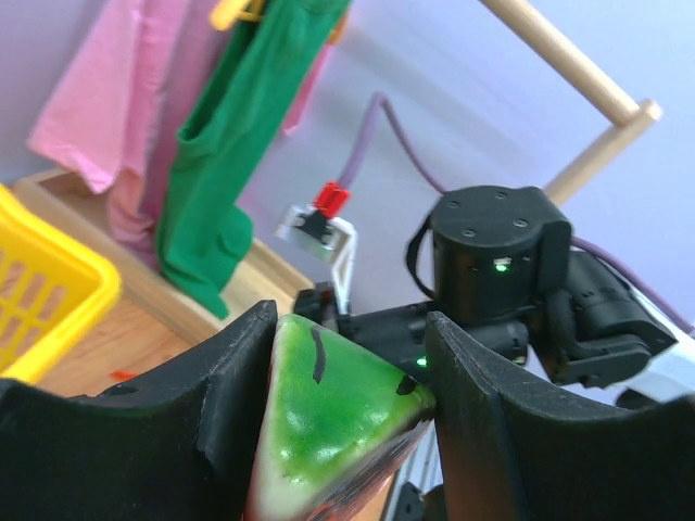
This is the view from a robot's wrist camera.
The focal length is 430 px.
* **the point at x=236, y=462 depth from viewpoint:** 0.100 metres
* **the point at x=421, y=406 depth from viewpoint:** 0.116 metres
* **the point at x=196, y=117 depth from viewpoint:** 0.412 metres
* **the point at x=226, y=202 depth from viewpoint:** 0.674 metres
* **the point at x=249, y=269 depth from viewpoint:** 0.780 metres
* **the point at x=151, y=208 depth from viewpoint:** 0.544 metres
